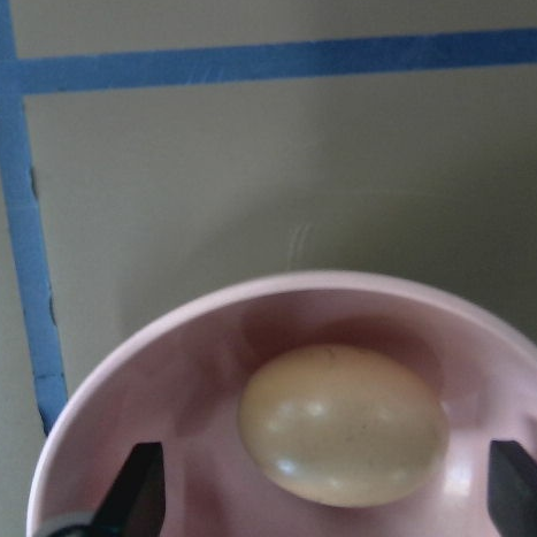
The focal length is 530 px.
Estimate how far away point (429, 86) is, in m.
0.152
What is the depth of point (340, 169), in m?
0.155
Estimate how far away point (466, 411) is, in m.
0.153
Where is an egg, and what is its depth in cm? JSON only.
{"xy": [340, 424], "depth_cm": 13.7}
